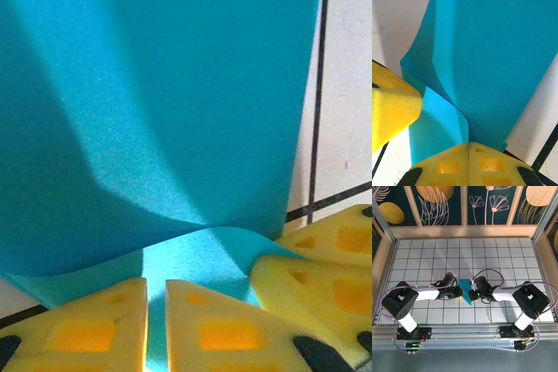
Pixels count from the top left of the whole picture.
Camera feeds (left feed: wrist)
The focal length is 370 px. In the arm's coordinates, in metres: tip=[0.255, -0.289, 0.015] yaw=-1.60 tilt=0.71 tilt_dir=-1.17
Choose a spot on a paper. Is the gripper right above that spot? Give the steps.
Paper: pixel (131, 101)
Where the gripper would land: (140, 287)
Error right in the picture ~ -0.002 m
Error up in the picture ~ 0.048 m
Picture right, in the arm's axes = (cos(yaw), sin(yaw)) = (cos(-1.60), sin(-1.60)) = (-0.029, -1.000)
Picture up, in the arm's axes = (-sin(yaw), cos(yaw)) = (1.000, -0.029)
Move = error right * picture right + error up * picture up = -0.002 * (-0.029, -1.000) + 0.048 * (1.000, -0.029) = (0.048, 0.001) m
Goal = tip + move = (0.255, -0.289) + (0.048, 0.001) = (0.303, -0.288) m
Distance to move = sqrt(0.048**2 + 0.001**2) = 0.048 m
Lined up (within 0.02 m)? 0.048 >= 0.02, so no
